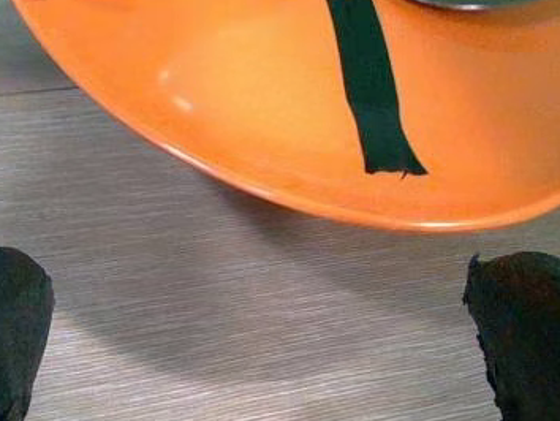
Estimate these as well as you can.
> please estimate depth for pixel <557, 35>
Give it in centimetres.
Roughly 23.3 centimetres.
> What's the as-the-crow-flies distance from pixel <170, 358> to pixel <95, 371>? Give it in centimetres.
Straight line: 2.3 centimetres.
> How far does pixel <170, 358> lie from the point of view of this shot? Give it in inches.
Estimated at 7.9 inches.
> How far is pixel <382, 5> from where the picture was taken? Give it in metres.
0.237 metres, roughly.
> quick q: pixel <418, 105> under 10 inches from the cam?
yes
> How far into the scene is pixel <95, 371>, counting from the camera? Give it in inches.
I'd estimate 7.7 inches.
